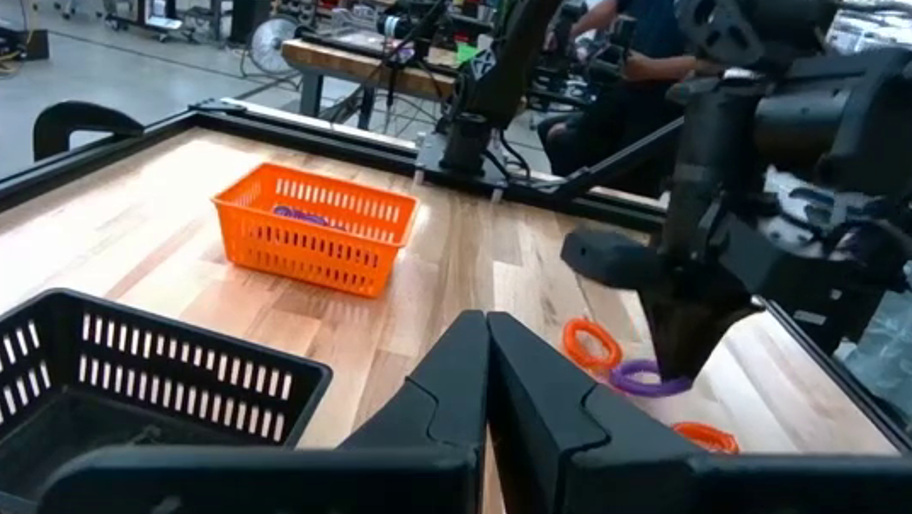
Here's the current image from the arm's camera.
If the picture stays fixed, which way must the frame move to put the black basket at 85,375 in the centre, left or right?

left

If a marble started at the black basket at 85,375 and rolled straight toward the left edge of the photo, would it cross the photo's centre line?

no

